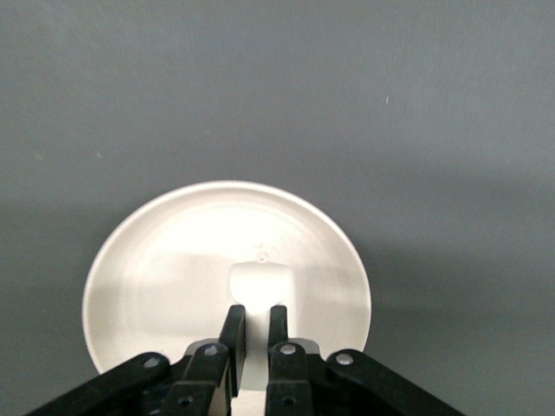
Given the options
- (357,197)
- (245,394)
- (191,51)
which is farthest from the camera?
(245,394)

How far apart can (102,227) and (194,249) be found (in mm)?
69

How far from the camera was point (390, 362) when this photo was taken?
11.53 inches

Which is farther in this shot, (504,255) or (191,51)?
(504,255)

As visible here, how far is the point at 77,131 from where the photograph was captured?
232mm

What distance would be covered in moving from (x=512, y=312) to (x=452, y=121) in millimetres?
177

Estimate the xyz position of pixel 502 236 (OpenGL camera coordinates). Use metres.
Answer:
(0.185, -0.024, -0.276)

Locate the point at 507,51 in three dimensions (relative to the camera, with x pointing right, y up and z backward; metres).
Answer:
(0.167, 0.114, -0.245)

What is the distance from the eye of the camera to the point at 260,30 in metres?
0.23

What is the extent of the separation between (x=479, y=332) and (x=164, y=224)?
0.28 metres

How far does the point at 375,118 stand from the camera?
0.811ft

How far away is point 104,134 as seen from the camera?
23.4cm

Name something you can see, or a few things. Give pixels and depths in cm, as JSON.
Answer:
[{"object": "bun", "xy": [261, 285], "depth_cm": 16.2}]

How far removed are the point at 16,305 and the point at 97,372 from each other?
8.0 cm

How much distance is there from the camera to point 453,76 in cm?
24.6

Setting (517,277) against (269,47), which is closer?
(269,47)

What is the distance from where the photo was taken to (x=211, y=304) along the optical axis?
265 millimetres

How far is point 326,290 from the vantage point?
0.27m
